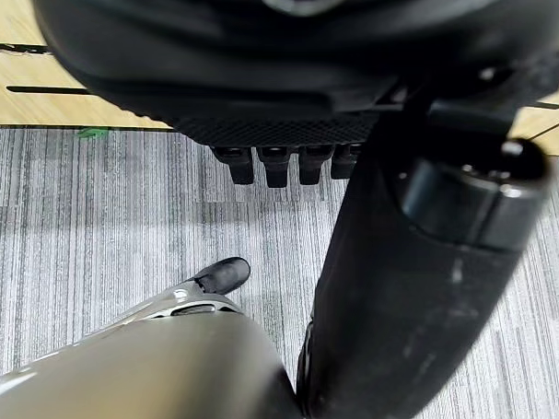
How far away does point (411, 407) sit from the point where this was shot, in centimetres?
8 cm or so.
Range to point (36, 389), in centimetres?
Its depth is about 9 cm.
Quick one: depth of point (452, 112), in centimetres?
Maybe 7 cm.
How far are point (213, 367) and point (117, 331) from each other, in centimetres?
~7 cm
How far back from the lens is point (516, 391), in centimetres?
Somewhere near 65 cm.
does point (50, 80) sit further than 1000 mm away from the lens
No.
